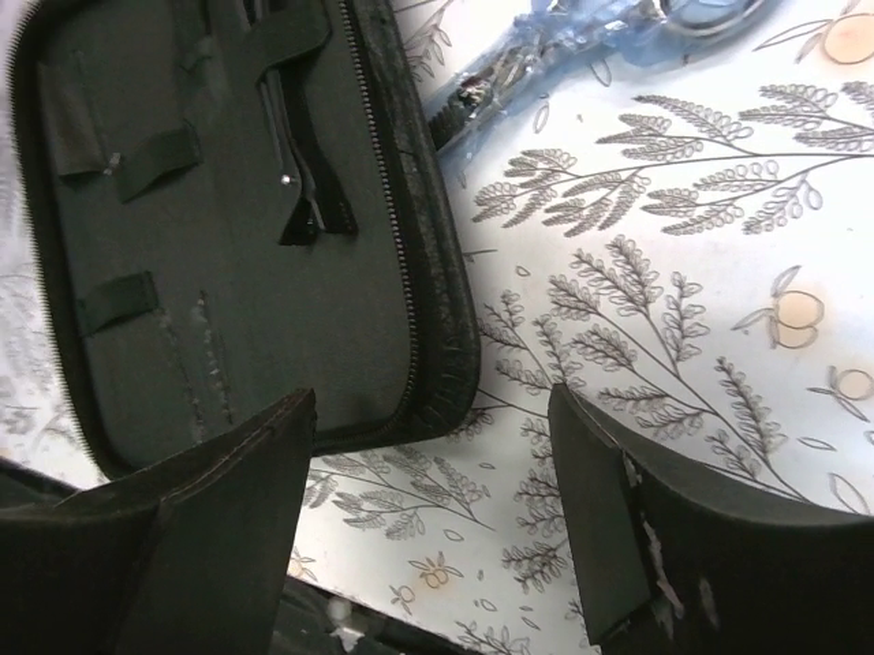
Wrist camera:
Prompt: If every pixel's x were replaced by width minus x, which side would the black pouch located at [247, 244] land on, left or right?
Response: right

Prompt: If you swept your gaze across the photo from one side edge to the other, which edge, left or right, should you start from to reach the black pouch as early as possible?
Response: left

